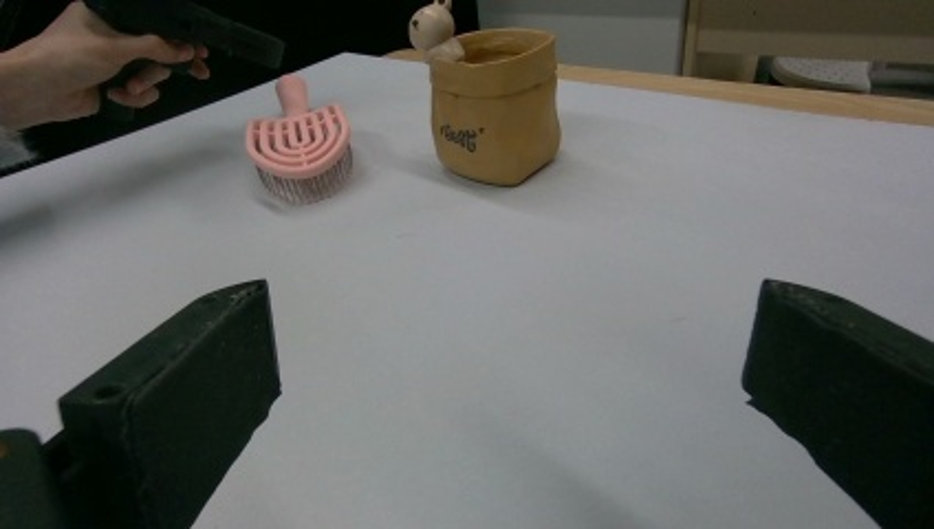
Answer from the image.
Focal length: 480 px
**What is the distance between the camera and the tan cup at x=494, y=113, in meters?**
0.273 m

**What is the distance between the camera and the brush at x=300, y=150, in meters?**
0.326 m

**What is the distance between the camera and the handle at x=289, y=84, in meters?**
0.400 m

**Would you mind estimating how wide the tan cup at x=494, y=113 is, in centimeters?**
7.4 cm

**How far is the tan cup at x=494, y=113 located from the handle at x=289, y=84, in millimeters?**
218 mm

